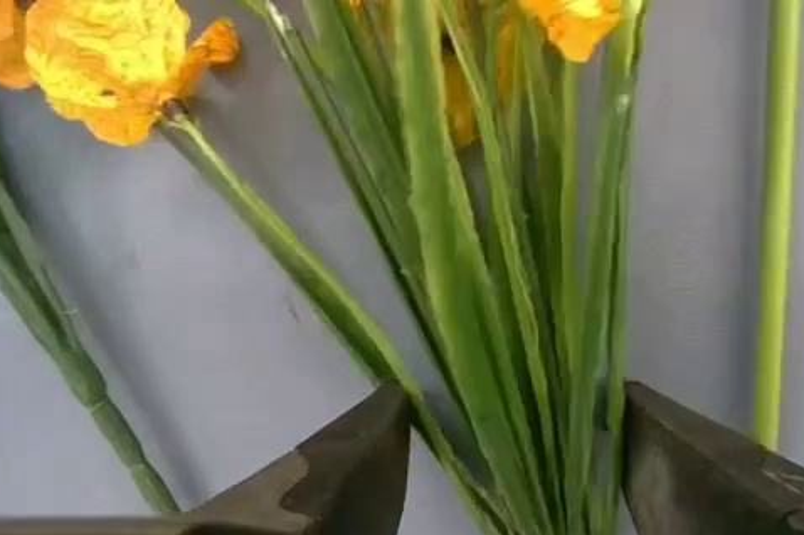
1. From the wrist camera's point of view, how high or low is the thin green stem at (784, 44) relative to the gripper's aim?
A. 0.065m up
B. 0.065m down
A.
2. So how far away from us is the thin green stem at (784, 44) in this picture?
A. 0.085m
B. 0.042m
A.
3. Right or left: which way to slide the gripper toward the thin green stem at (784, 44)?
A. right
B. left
A.
